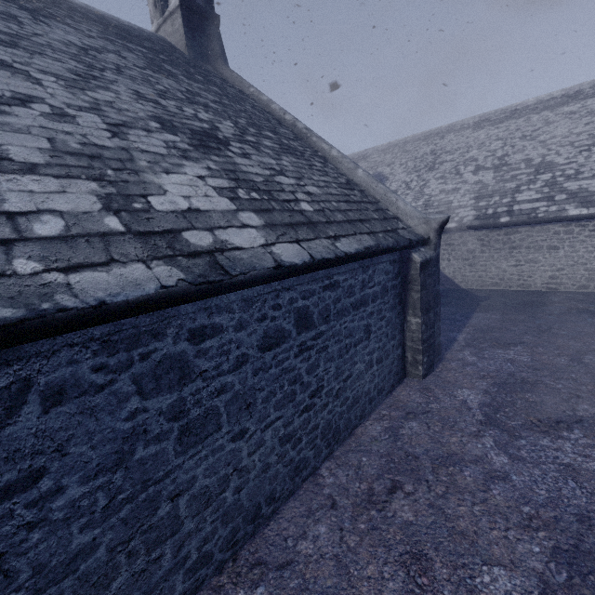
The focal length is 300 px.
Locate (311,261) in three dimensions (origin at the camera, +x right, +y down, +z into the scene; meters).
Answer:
(0.17, -0.42, 3.50)

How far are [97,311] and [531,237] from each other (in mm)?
15031

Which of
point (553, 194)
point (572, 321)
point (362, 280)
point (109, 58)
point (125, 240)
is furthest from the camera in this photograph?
point (553, 194)

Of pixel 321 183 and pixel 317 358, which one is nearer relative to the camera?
pixel 317 358

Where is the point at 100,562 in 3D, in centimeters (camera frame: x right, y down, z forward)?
(-143, 194, 217)

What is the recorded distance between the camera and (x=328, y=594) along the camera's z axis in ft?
8.77

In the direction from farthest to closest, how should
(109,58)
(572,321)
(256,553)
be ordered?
(572,321)
(109,58)
(256,553)

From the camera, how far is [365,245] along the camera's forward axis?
4.52 meters

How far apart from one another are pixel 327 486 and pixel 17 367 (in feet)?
11.6

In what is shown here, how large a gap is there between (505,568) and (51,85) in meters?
7.08

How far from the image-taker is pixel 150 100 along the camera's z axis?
469 cm

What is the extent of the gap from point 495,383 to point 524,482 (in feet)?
8.25

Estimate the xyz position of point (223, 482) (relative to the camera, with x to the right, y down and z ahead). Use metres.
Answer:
(-0.73, 1.84, 2.95)

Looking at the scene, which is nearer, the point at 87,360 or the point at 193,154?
the point at 87,360

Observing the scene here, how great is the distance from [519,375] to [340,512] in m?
4.79

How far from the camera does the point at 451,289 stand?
14.2 metres

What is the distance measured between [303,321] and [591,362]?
6.59m

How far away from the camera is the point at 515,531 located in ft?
9.96

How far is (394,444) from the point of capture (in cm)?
443

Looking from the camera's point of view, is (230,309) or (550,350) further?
(550,350)

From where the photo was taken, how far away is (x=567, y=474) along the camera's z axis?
3621 millimetres

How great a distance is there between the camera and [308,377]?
12.7 feet

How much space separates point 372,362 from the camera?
518 centimetres
